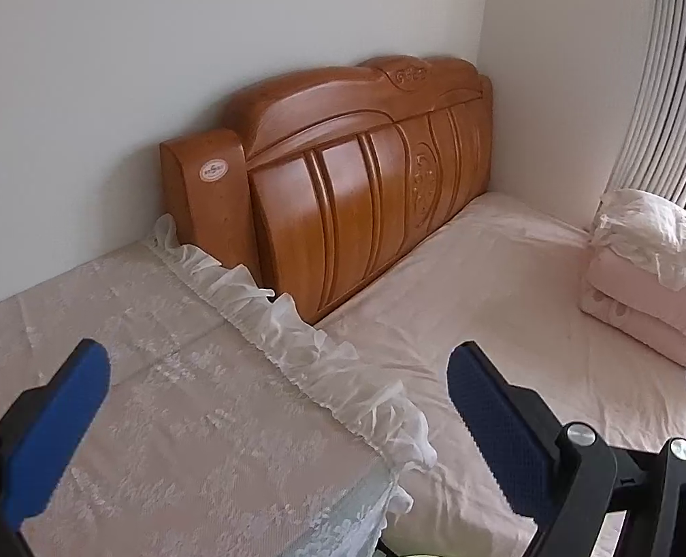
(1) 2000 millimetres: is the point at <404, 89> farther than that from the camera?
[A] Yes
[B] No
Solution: B
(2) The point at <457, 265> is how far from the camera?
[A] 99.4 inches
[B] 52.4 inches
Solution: B
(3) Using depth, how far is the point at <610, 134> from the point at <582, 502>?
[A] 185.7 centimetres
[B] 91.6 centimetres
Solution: A
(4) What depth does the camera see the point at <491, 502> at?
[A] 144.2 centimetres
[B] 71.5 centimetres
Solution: B
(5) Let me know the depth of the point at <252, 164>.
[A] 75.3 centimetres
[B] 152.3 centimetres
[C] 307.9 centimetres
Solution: A
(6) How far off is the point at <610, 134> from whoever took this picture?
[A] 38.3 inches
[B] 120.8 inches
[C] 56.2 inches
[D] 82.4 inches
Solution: C
